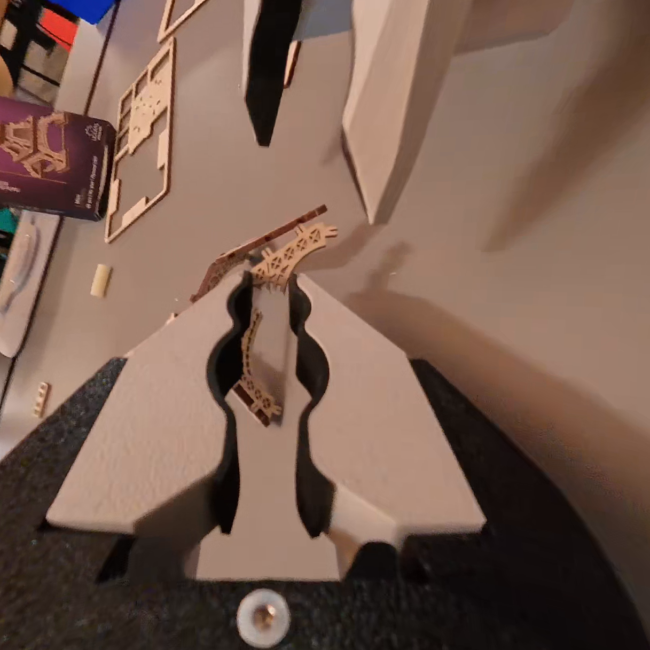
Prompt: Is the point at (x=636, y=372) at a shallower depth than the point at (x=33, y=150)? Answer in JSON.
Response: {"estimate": true}

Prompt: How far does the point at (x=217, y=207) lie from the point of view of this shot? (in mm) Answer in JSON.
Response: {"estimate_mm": 248}

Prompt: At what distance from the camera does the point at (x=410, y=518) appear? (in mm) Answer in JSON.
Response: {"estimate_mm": 67}

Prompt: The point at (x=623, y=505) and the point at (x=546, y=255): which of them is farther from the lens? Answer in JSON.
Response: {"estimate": "point at (x=546, y=255)"}

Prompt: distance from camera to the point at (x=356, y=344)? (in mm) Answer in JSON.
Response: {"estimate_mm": 103}

